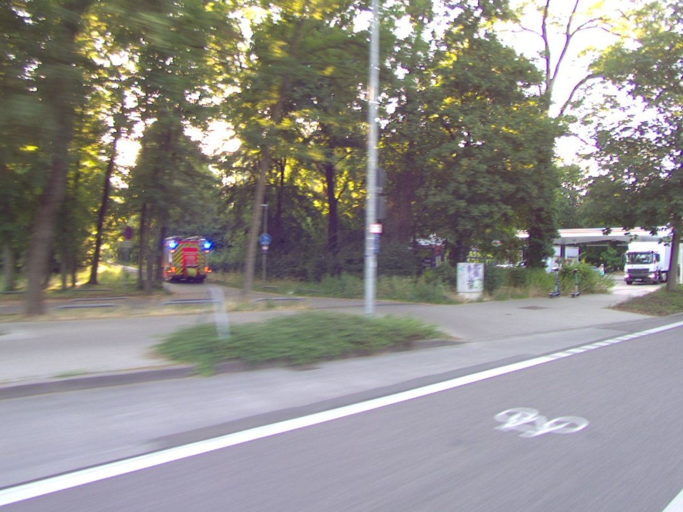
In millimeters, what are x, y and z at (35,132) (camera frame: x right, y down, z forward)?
(-5199, -2034, 8538)

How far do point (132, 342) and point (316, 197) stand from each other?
95.6 feet

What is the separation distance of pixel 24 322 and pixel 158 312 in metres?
3.13

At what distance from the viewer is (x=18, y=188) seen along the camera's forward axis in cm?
2242

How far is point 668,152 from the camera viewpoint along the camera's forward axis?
2031 cm

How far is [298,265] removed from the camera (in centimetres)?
3188

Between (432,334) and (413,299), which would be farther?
(413,299)

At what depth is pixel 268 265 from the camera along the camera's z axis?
115 ft

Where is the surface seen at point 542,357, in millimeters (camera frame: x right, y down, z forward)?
(3325, 1633, 9378)

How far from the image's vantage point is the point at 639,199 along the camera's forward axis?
21.6 m

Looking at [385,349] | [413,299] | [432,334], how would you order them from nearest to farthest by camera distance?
[385,349] → [432,334] → [413,299]

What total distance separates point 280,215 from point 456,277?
715 inches

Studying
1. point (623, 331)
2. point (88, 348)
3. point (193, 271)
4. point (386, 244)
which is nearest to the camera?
point (88, 348)

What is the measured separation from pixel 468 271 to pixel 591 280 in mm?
10535

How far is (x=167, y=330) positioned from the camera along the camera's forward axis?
33.6 ft

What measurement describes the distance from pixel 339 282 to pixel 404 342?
13183mm

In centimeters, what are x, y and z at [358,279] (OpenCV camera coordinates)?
(70, 94, 2272)

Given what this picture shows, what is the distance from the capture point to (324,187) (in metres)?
34.0

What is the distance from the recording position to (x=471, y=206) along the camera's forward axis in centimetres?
2128

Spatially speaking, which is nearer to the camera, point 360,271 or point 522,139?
point 522,139

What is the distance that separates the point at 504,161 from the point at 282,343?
15.3 m

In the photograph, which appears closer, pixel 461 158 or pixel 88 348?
pixel 88 348

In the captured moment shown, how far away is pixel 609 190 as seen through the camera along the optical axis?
2094 cm
